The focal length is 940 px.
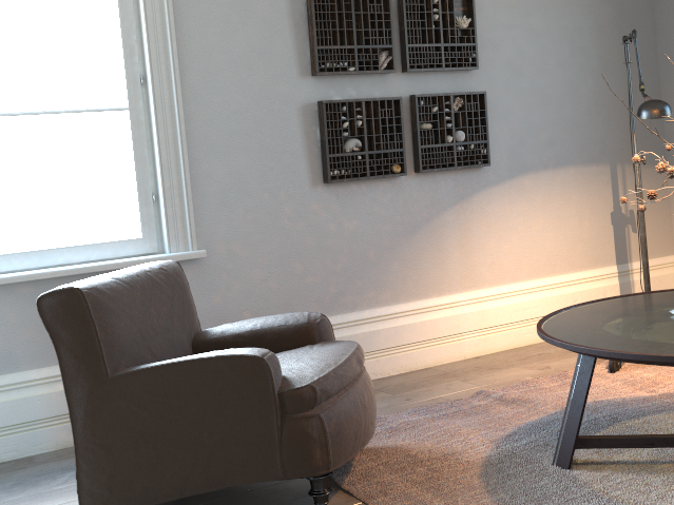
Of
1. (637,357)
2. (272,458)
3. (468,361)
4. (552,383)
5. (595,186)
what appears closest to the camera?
(637,357)

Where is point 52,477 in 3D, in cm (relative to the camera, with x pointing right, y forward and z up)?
(-110, 372, -87)

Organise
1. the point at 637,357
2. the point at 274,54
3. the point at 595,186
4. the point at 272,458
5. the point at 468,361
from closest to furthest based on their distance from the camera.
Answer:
the point at 637,357 < the point at 272,458 < the point at 274,54 < the point at 468,361 < the point at 595,186

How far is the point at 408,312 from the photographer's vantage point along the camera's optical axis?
4.95m

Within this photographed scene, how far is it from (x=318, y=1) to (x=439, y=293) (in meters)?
1.67

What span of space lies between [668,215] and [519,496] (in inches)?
136

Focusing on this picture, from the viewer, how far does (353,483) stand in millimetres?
3215

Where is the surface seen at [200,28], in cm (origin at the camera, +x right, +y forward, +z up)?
(-64, 440, 106)

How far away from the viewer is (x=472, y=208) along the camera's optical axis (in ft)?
16.9

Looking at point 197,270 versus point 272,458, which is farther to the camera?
point 197,270

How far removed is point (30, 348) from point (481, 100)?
266 centimetres

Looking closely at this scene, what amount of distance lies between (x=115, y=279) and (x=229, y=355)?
0.57m

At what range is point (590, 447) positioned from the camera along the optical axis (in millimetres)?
3149

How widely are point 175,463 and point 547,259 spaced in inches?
121

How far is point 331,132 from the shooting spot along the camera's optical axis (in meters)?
4.69

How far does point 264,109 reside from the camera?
180 inches

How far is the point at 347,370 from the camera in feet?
10.2

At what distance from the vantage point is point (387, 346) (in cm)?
487

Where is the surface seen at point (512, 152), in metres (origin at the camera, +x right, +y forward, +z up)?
(1.00, 5.27, 0.57)

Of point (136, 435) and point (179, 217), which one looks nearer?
point (136, 435)

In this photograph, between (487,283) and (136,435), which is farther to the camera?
(487,283)

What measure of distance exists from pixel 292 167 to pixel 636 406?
6.49 feet

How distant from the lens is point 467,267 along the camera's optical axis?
515 centimetres
